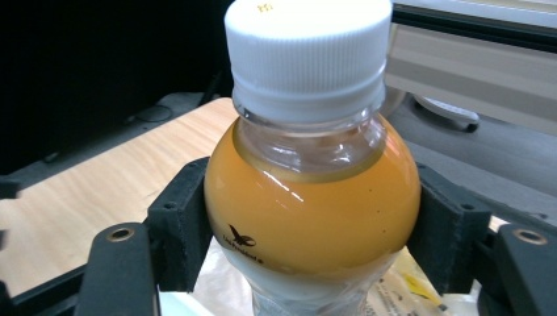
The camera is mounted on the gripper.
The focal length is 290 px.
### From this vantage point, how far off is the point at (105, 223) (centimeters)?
37.4 cm

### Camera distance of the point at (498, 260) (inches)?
2.4 in

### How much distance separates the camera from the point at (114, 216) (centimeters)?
38.2 cm

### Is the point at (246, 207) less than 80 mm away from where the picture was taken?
Yep

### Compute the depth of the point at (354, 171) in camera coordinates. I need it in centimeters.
6.5 cm

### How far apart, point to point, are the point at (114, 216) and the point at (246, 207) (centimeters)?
38.5 cm

